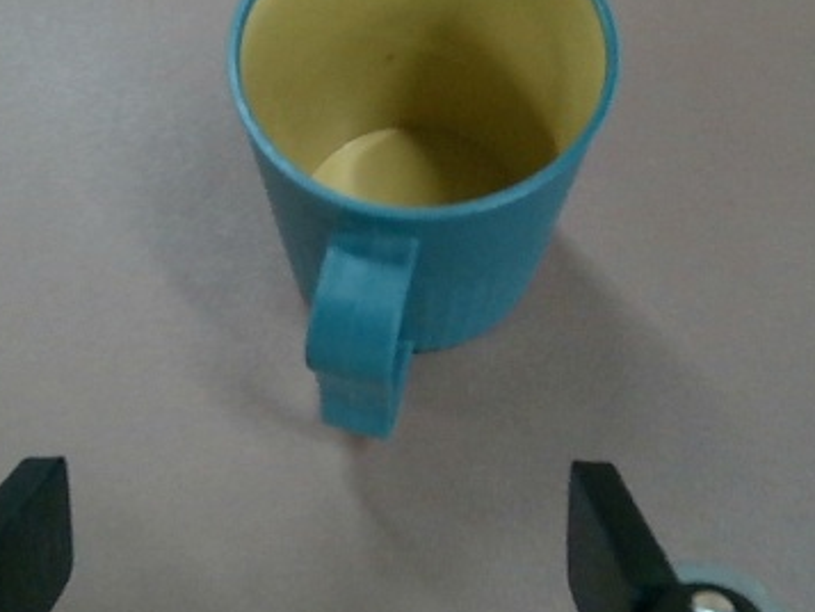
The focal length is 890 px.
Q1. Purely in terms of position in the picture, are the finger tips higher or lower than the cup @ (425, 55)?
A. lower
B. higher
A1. A

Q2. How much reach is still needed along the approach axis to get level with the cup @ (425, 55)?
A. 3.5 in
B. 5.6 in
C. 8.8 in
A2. A

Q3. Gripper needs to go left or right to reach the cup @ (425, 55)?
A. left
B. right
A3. B

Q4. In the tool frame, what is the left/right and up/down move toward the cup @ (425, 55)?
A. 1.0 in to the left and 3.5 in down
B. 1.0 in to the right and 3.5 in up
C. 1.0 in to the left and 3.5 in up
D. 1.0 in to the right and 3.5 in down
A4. B

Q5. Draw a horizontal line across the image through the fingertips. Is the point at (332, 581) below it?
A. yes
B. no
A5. A

